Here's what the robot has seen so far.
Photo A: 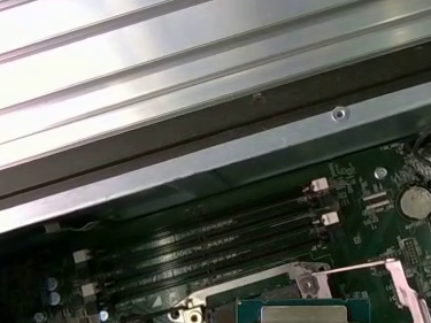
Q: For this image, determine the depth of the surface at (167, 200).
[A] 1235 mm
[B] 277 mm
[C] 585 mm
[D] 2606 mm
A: B
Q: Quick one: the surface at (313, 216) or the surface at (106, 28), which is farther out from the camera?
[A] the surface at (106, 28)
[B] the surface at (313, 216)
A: A
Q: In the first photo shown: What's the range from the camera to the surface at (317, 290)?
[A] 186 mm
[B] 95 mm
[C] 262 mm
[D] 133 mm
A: C
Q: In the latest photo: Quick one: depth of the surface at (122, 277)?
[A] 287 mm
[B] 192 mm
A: A
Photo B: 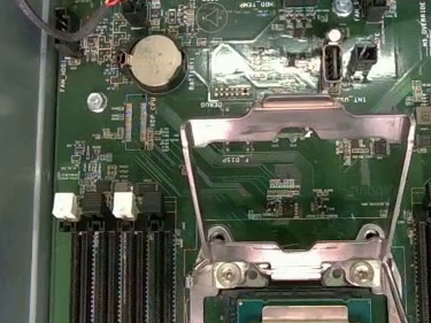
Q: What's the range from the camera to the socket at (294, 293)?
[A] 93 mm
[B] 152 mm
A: B
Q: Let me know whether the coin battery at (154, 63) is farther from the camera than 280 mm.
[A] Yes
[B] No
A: B
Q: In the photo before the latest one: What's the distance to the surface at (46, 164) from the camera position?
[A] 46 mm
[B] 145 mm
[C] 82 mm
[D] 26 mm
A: B
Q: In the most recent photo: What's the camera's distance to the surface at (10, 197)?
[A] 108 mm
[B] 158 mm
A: B
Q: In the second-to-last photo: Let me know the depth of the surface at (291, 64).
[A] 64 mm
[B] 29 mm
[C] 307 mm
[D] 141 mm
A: C
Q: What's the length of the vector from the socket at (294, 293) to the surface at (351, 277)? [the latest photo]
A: 21 mm
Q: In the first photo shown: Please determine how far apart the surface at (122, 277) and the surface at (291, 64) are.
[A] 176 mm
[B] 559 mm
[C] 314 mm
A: A
